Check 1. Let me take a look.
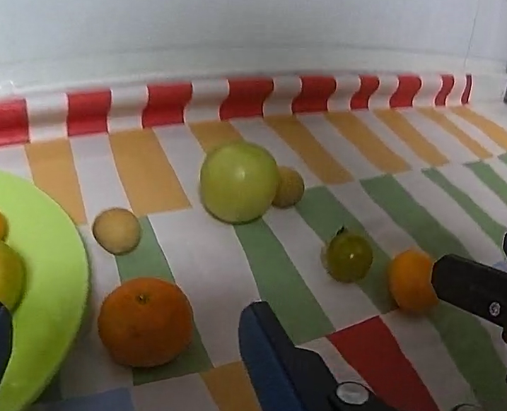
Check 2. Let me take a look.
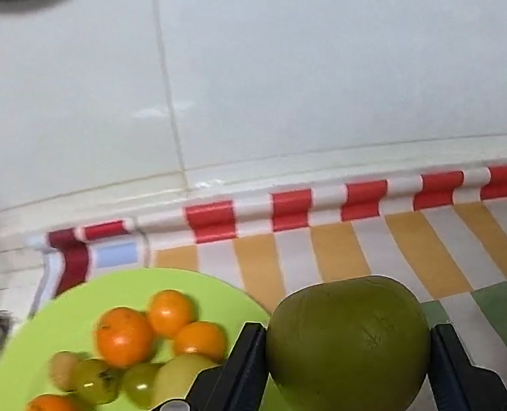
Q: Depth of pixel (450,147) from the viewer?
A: 35.4 cm
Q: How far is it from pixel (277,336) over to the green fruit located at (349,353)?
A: 2.0 cm
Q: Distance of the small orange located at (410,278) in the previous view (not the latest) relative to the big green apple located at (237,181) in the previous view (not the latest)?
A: 11.4 cm
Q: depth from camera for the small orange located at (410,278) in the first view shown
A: 22.6 cm
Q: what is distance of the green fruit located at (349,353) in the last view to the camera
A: 8.9 cm
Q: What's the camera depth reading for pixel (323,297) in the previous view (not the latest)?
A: 23.5 cm
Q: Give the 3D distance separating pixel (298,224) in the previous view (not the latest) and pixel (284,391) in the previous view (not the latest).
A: 19.8 cm
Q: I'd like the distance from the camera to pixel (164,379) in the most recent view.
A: 19.7 cm
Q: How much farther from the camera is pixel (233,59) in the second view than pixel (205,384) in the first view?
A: 11.9 cm
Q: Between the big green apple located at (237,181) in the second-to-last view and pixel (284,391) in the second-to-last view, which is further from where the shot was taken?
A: The big green apple located at (237,181) in the second-to-last view
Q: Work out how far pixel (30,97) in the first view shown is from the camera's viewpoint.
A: 28.4 cm
